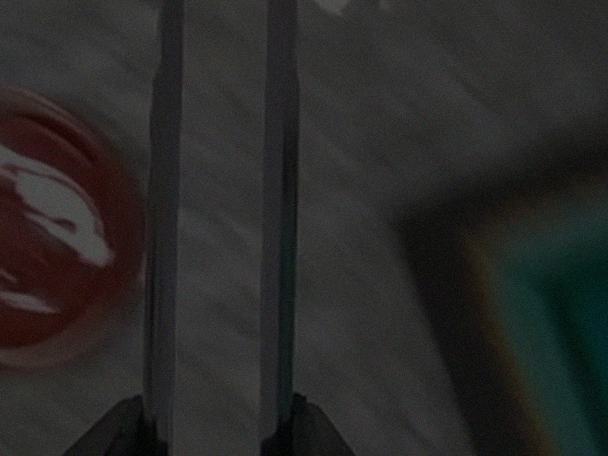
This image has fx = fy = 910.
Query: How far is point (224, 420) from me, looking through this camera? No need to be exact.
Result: approximately 372 mm
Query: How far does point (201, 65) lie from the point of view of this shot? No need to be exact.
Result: approximately 364 mm
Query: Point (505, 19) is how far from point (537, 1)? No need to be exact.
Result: approximately 13 mm
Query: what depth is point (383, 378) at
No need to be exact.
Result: approximately 362 mm
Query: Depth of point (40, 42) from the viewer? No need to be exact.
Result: approximately 372 mm
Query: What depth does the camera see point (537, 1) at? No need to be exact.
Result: approximately 346 mm
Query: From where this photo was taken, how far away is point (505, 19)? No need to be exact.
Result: approximately 348 mm
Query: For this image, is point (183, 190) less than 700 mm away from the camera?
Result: yep
